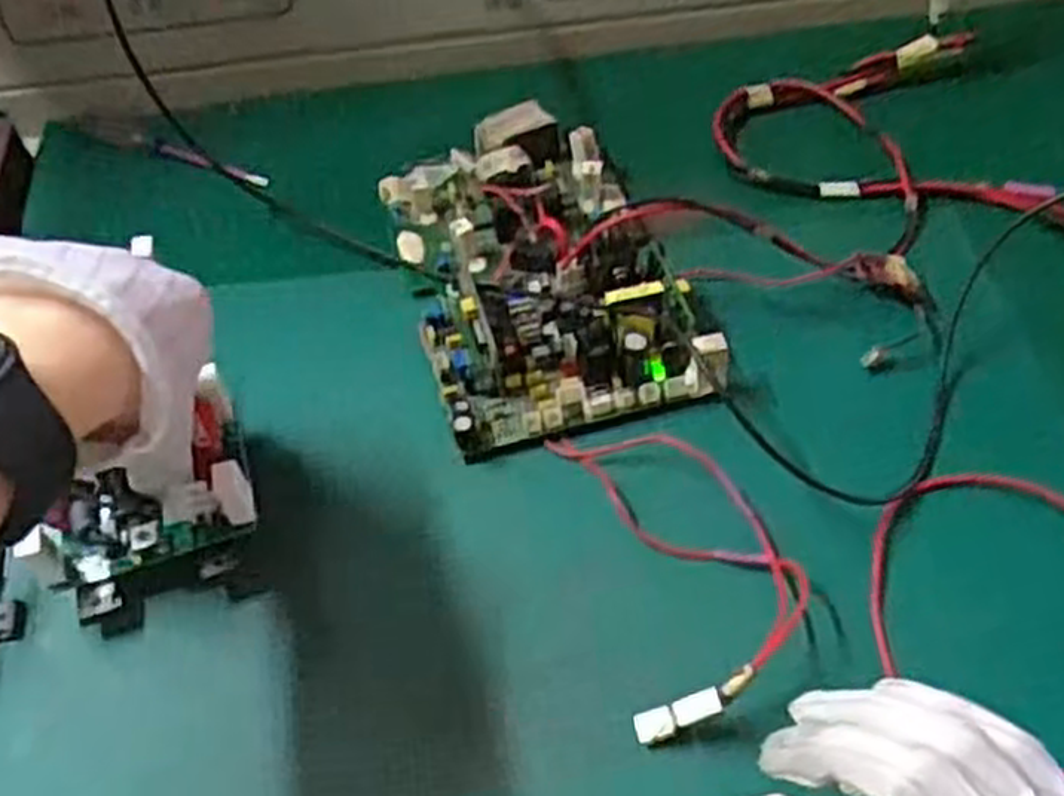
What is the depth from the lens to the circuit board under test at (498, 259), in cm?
51.8
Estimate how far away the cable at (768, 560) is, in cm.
41.9
